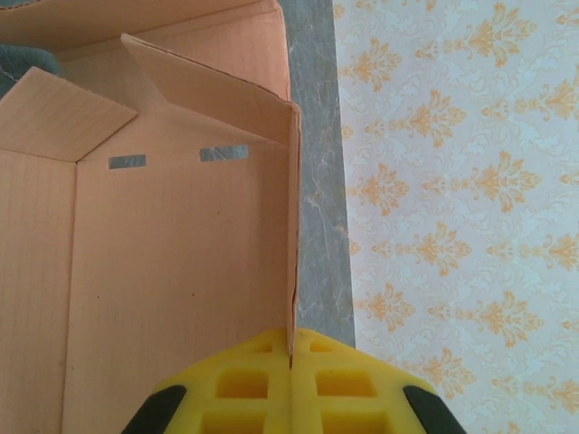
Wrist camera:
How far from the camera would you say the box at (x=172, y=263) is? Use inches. 5.1 in
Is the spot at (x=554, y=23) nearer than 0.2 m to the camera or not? no
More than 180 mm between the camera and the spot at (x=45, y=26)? no
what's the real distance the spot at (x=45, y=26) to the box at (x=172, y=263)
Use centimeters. 9.4 cm
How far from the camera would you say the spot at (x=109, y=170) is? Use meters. 0.143 m
